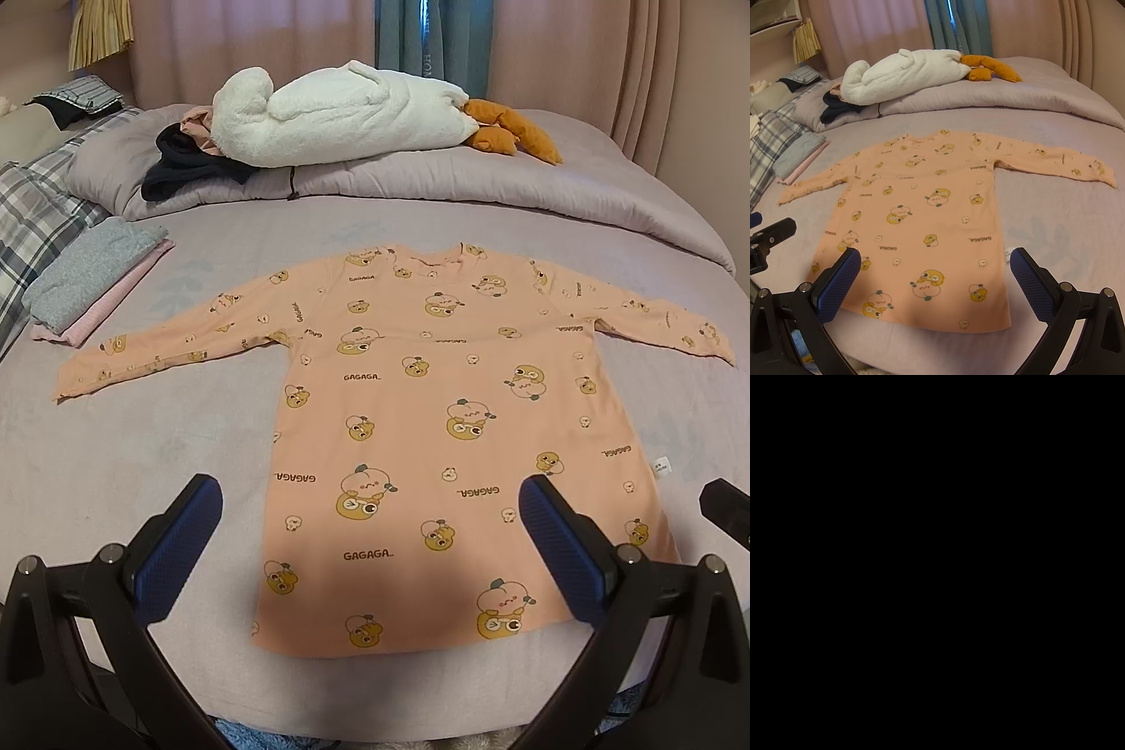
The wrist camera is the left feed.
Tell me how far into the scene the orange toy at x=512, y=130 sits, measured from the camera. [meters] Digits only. 0.63
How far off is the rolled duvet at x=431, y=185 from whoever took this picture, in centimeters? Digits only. 56
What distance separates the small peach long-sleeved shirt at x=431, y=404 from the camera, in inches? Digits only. 12
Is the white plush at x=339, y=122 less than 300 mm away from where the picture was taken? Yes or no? No
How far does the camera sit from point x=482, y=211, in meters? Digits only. 0.56
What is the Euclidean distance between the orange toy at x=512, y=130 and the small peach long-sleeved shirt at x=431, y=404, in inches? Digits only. 28
